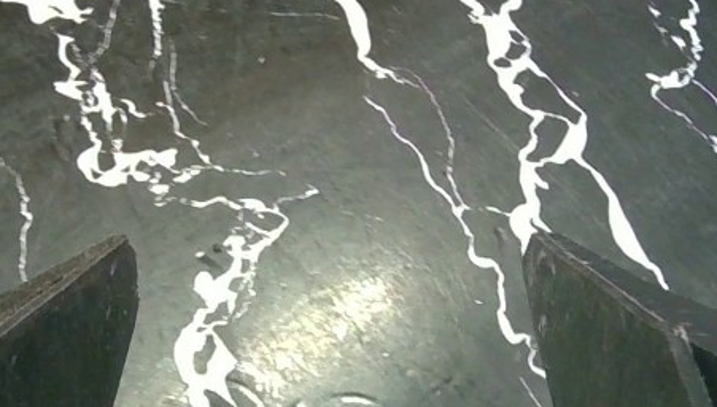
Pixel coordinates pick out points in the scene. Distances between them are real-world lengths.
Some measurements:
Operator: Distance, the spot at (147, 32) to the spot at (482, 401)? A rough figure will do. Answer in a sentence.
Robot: The distance from the spot at (147, 32) to the spot at (482, 401) is 16 centimetres.
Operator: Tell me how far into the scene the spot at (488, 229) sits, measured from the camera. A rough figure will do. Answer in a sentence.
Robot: Looking through the camera, the spot at (488, 229) is about 22 centimetres away.
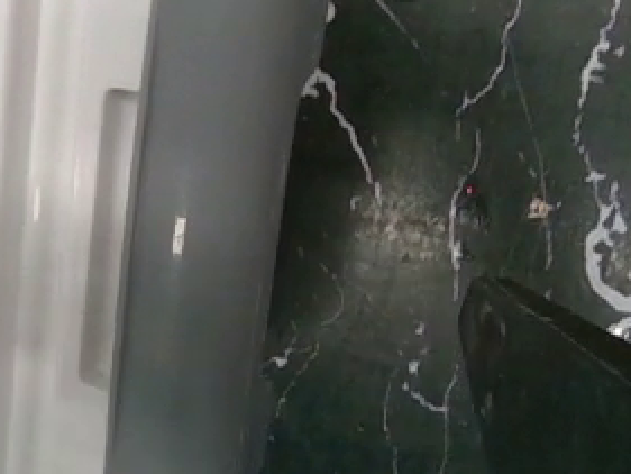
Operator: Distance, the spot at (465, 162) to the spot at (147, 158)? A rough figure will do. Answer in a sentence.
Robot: The distance from the spot at (465, 162) to the spot at (147, 158) is 17 centimetres.
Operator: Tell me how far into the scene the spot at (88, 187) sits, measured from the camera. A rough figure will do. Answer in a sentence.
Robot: Looking through the camera, the spot at (88, 187) is about 16 centimetres away.
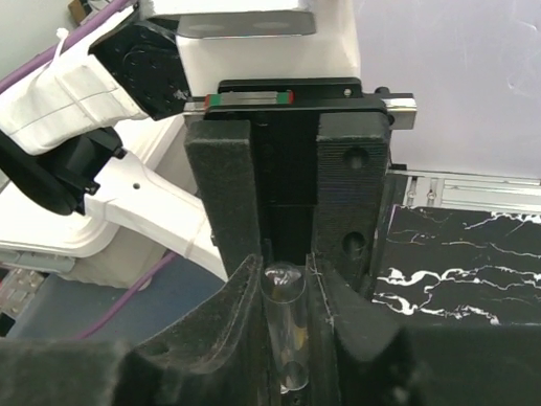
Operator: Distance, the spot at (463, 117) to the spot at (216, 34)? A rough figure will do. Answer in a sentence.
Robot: The distance from the spot at (463, 117) to the spot at (216, 34) is 59 centimetres.
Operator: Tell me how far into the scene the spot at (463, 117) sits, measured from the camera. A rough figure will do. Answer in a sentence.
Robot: Looking through the camera, the spot at (463, 117) is about 63 centimetres away.
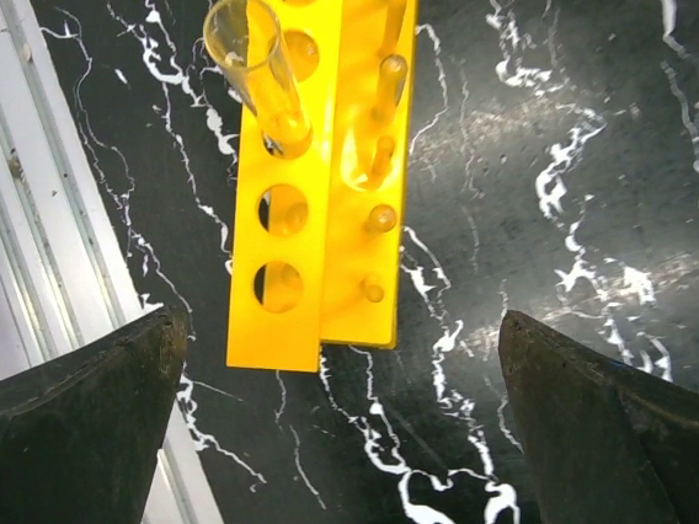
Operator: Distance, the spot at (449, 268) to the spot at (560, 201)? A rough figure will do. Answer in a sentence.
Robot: The distance from the spot at (449, 268) to the spot at (560, 201) is 7 centimetres.
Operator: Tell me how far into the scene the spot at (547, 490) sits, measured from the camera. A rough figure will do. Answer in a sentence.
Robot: Looking through the camera, the spot at (547, 490) is about 12 centimetres away.
